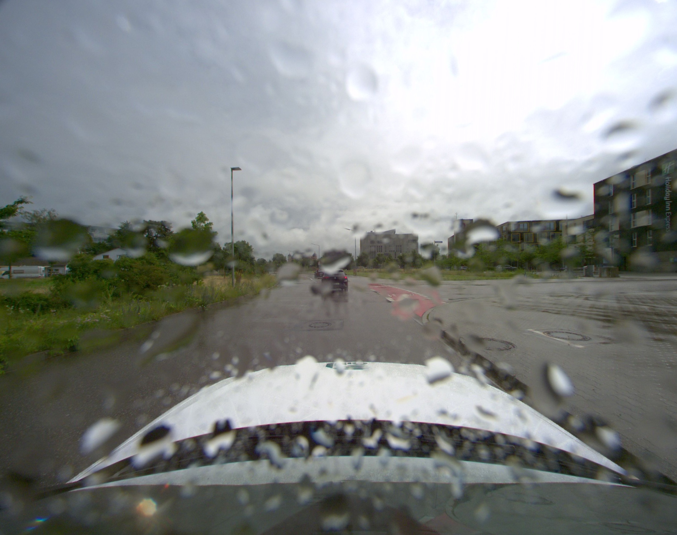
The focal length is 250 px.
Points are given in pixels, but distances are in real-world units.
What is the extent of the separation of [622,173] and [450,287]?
17160mm

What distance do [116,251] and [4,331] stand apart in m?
77.7

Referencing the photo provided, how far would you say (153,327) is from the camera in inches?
299

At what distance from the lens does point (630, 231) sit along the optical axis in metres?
40.3

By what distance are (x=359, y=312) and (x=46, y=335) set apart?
293 inches

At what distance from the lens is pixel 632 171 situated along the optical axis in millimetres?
2117

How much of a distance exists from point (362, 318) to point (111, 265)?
1186 cm

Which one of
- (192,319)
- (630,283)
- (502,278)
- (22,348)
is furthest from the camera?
(502,278)

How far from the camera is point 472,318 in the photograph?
675 centimetres

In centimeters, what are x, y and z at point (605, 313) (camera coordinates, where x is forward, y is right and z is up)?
(699, 724, -130)

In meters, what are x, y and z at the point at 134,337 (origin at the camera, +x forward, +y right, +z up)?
(6.99, -5.77, -1.96)

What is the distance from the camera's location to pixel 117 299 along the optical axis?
11.0 metres

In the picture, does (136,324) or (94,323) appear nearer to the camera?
(94,323)

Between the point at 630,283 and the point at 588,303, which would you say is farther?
the point at 630,283

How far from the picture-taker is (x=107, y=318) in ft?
21.1

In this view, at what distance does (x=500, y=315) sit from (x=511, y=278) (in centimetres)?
2330

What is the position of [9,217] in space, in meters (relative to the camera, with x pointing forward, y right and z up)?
(11.03, -14.54, 2.09)

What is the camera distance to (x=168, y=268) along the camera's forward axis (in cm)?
1421

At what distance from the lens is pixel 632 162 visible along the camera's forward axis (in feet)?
6.25

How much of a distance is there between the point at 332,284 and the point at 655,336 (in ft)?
43.0

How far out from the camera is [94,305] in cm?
880

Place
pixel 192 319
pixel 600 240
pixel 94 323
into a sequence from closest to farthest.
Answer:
pixel 94 323 → pixel 192 319 → pixel 600 240

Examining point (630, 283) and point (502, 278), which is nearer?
point (630, 283)
